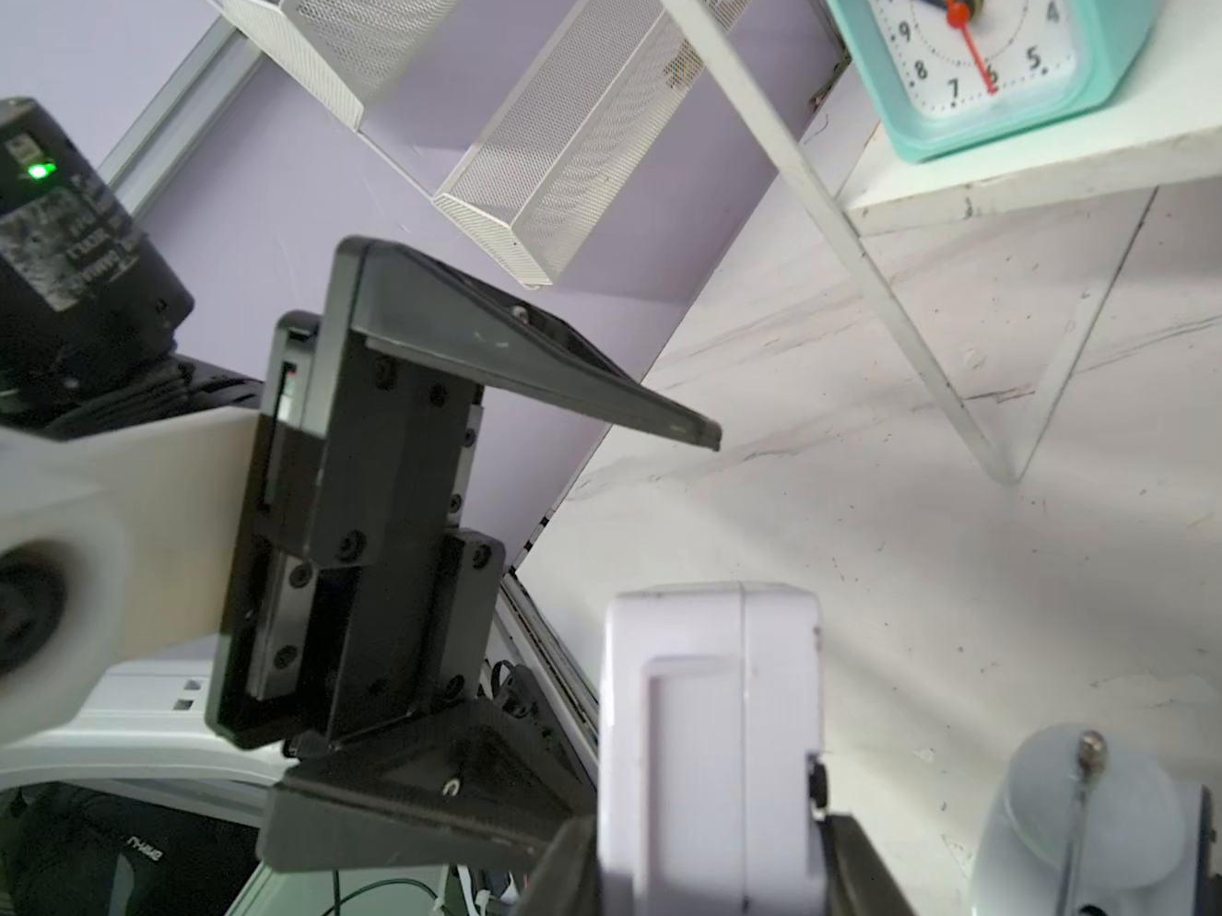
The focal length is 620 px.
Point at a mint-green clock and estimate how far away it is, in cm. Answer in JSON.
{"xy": [988, 44], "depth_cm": 15.4}
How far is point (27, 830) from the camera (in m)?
1.262
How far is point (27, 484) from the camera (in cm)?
9.0
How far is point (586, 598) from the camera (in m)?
0.506
